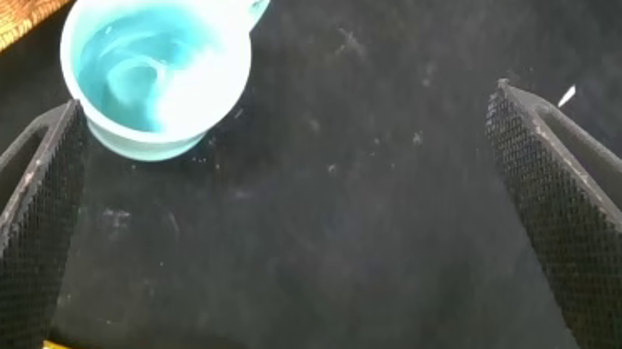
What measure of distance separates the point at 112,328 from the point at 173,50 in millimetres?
154

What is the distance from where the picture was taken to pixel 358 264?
335 mm

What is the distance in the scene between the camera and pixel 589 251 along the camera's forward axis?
0.307 ft

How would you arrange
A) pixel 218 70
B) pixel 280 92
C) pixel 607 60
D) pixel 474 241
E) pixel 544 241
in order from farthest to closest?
pixel 607 60 > pixel 474 241 > pixel 280 92 > pixel 218 70 > pixel 544 241

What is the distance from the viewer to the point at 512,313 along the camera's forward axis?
0.37 meters

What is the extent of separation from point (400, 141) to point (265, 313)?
0.14m

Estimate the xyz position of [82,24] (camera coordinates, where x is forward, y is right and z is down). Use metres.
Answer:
(0.216, -0.097, -0.064)

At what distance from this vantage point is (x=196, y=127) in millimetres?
223

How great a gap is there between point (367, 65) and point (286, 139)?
0.08 m

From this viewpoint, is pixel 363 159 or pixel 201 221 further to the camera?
pixel 363 159

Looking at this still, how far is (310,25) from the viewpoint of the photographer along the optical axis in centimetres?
34.5

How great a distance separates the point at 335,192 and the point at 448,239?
0.264 feet

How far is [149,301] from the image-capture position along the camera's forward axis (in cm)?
29.2

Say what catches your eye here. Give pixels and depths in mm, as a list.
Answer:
- mug [158,59]: 297 mm

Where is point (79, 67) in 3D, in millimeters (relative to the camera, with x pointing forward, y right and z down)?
(232, -105, -48)

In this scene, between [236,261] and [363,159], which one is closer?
[236,261]

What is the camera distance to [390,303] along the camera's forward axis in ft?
1.11

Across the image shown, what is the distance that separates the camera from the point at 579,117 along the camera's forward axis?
1.345 feet
